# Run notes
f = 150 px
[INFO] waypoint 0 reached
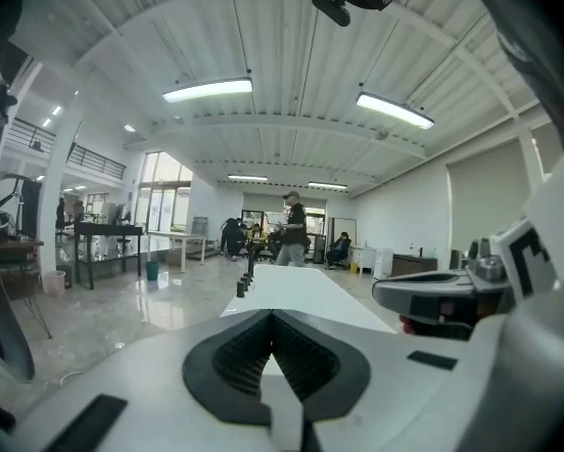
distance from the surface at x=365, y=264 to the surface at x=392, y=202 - 2.0 m
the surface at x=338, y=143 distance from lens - 3.0 m
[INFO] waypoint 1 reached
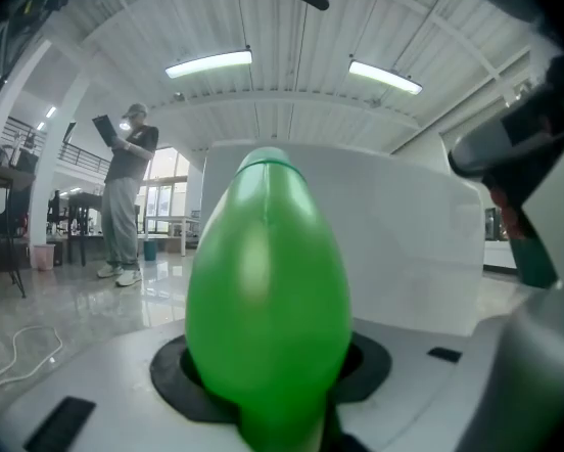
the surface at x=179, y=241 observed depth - 3.0 m
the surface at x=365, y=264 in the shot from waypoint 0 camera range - 4.4 m
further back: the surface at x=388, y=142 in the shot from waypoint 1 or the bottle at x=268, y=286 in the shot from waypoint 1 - The surface at x=388, y=142 in the shot from waypoint 1
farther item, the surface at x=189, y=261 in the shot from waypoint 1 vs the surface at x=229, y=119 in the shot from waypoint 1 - The surface at x=229, y=119 in the shot from waypoint 1
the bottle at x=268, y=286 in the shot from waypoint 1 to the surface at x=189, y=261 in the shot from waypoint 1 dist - 2.7 m
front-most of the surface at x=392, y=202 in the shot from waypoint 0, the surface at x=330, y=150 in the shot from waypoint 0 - The surface at x=330, y=150 in the shot from waypoint 0
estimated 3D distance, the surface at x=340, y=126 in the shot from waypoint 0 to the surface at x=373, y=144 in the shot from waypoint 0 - 1.0 m
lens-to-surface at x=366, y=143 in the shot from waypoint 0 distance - 2.8 m
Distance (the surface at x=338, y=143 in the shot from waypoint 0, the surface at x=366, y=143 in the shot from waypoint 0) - 0.6 m
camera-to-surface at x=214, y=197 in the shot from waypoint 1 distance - 0.2 m
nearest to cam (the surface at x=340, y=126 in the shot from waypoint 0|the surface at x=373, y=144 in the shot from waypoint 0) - The surface at x=340, y=126 in the shot from waypoint 0
